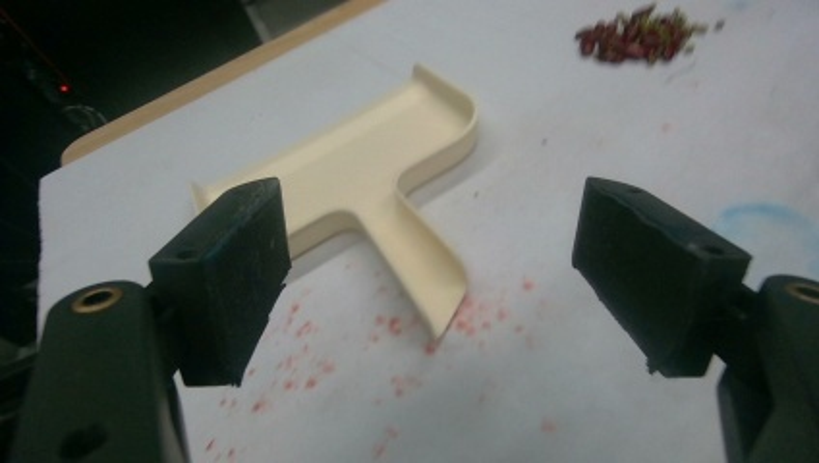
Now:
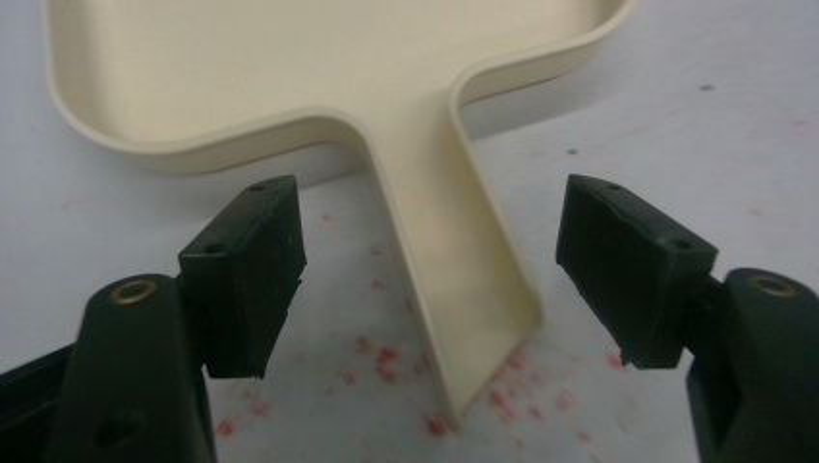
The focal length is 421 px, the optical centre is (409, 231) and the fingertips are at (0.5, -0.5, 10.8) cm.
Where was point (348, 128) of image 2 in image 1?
[349, 215]
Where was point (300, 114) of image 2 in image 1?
[324, 213]
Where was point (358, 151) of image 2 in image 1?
[357, 228]
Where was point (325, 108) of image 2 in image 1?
[336, 208]
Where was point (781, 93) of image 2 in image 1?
[589, 129]
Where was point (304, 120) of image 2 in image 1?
[326, 216]
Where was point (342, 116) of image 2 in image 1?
[345, 209]
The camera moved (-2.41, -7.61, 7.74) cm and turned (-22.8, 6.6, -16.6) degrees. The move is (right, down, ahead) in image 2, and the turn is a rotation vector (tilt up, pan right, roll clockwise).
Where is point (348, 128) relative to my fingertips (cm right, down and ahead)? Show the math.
Same point in image 1: (349, 215)
Lens distortion: small
Corrected for the turn = (349, 215) rotated by (22.8, -6.6, 16.6) degrees = (324, 7)
Disparity in y = 7 - 128 = -121 px
Pixels from centre = 7 - 231 = -224 px
Depth = (focal length × move down - pixels from centre × move ahead) / disparity = (421 × (-7.61) - (-224) × 7.74) / (-121) = (-3203.81 - (-1733.76)) / (-121) = -1470.05 / (-121) = 12.1 cm
Right of the camera = (x - centre x) × depth / focal length = (348 - 409) × 12.1 / 421 = -1.8 cm
Down from the camera = (y - centre y) × depth / focal length = (128 - 231) × 12.1 / 421 = -3.0 cm
From the fingertips = (right, down, depth) - fingertips = (-1.8, -3.0, 12.1) - (0.5, -0.5, 10.8) = (-2.3, -2.5, 1.3) cm
Between the fingers? no
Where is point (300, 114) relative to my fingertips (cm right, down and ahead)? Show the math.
Same point in image 1: (324, 213)
Lens distortion: small
Corrected for the turn = (324, 213) rotated by (22.8, -6.6, 16.6) degrees = (296, -5)
Disparity in y = -5 - 114 = -119 px
Pixels from centre = -5 - 231 = -236 px
Depth = (focal length × move down - pixels from centre × move ahead) / disparity = (421 × (-7.61) - (-236) × 7.74) / (-119) = (-3203.81 - (-1826.64)) / (-119) = -1377.17 / (-119) = 11.6 cm
Right of the camera = (x - centre x) × depth / focal length = (300 - 409) × 11.6 / 421 = -3.0 cm
Down from the camera = (y - centre y) × depth / focal length = (114 - 231) × 11.6 / 421 = -3.2 cm
From the fingertips = (right, down, depth) - fingertips = (-3.0, -3.2, 11.6) - (0.5, -0.5, 10.8) = (-3.5, -2.7, 0.8) cm
Between the fingers? no
